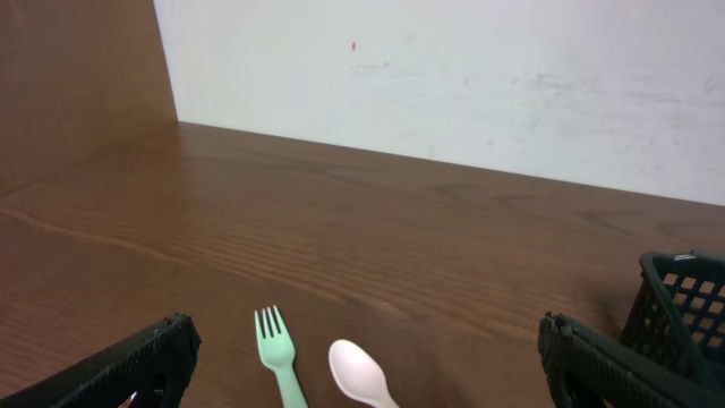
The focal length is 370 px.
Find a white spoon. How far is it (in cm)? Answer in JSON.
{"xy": [358, 374], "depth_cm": 26.7}
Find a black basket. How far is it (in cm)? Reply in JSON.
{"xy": [673, 332], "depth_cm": 20.9}
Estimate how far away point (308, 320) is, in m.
0.312
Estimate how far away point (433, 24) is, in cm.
51.3
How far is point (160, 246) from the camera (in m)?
0.385
